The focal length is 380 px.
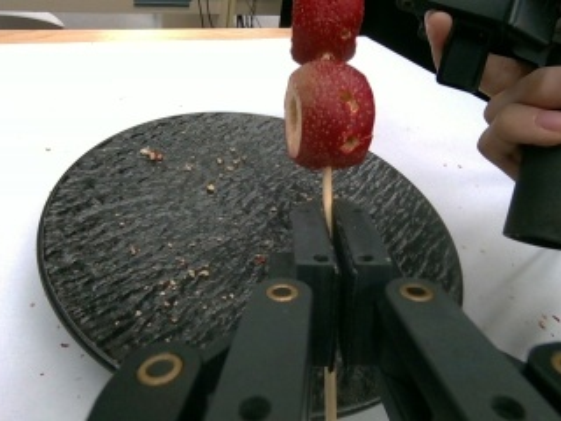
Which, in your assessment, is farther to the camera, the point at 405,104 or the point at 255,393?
the point at 405,104

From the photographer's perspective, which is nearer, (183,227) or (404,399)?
(404,399)

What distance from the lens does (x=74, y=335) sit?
0.13 meters

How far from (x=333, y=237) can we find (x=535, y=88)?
9.6 cm

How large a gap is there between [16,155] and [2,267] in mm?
89

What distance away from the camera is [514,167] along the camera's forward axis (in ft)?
0.49

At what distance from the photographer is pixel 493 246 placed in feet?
0.83

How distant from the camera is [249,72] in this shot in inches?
15.49

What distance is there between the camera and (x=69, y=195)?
0.18m

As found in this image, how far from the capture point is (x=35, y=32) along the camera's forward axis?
392mm

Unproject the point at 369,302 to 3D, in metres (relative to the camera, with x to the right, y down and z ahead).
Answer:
(0.018, 0.018, 0.076)

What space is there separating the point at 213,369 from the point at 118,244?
0.420 ft

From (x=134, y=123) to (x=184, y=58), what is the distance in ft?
0.47

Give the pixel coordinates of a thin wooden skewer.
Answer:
(325, 190)

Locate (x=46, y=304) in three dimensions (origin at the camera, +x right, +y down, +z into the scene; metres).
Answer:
(-0.100, 0.040, 0.163)

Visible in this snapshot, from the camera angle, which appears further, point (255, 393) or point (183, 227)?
point (183, 227)

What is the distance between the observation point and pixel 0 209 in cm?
19.7

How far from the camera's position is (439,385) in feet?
0.17
